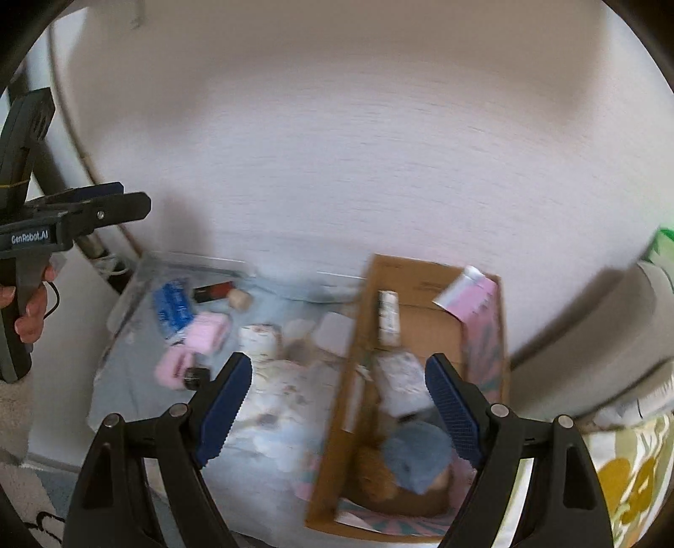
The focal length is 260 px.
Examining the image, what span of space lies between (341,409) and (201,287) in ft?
1.073

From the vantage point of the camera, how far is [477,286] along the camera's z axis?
31.3 centimetres

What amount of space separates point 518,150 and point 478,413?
0.942ft

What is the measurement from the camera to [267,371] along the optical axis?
330mm

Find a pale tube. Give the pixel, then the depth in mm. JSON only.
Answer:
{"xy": [389, 316], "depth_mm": 327}

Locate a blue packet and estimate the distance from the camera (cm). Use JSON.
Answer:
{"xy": [173, 310], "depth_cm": 38.3}

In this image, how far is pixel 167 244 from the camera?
42.7 centimetres

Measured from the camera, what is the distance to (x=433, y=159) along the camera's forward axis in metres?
0.253

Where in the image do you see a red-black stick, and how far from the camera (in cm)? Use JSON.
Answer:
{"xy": [213, 291], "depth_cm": 40.4}

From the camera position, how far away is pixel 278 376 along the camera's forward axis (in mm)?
326

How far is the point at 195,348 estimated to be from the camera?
33.7 centimetres

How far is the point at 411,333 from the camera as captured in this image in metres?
0.355

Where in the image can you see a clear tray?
(139, 291)

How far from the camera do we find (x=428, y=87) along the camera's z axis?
7.60 inches

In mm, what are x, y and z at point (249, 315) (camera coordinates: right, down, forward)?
(-135, 46, 385)

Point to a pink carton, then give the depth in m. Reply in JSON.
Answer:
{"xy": [468, 291], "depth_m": 0.325}

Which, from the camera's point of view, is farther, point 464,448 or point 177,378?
point 177,378

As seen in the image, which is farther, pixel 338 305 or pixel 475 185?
pixel 338 305

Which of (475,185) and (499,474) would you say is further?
(475,185)

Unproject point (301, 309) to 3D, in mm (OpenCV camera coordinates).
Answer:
(-53, 36, 389)

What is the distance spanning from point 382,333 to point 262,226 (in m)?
0.225

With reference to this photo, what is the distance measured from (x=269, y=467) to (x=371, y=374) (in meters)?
0.179
